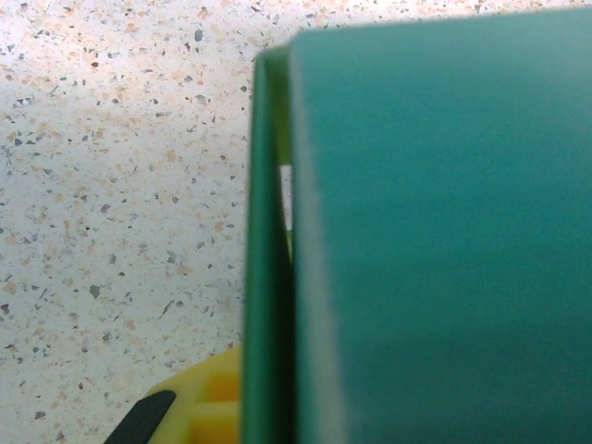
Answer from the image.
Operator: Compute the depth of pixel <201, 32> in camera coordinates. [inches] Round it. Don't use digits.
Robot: Six inches
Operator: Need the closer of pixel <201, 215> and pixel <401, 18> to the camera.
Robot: Pixel <201, 215>
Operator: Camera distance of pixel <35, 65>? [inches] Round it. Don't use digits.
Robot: Five inches
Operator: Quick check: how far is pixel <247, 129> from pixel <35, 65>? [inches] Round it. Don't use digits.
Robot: Three inches
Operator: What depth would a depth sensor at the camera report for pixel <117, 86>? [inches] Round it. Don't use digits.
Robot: Five inches
